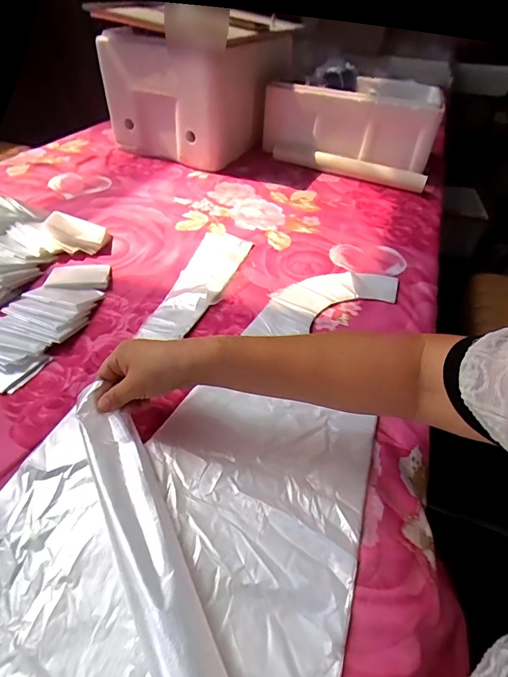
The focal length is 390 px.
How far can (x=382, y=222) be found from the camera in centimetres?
75.2

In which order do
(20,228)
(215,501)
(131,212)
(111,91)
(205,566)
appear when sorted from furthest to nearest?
(111,91), (131,212), (20,228), (215,501), (205,566)

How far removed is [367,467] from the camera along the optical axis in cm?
38.2

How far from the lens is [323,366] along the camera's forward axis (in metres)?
0.33

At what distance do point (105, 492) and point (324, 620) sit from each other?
19.4cm

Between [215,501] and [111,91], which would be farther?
[111,91]

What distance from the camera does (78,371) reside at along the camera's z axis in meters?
0.45

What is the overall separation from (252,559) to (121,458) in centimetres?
13.9

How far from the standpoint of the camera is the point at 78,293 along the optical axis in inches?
21.22

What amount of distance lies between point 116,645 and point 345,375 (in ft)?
0.85

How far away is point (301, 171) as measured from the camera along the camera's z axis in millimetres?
876

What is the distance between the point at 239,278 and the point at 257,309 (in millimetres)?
71

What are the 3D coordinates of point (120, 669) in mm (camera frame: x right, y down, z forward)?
(-90, 223, 266)

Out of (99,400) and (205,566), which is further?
(99,400)

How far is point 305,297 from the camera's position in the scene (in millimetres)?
563

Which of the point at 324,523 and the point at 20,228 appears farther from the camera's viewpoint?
the point at 20,228

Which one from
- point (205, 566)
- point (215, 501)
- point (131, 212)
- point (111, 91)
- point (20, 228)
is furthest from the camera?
point (111, 91)

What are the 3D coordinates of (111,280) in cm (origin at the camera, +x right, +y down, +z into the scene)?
(-20.7, -8.4, 57.4)

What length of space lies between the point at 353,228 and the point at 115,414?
0.56m

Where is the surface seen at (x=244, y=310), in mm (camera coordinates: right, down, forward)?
(-13, -39, 543)

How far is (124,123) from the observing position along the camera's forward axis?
2.833 ft

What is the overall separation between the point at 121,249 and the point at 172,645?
542mm

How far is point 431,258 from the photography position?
2.191 ft
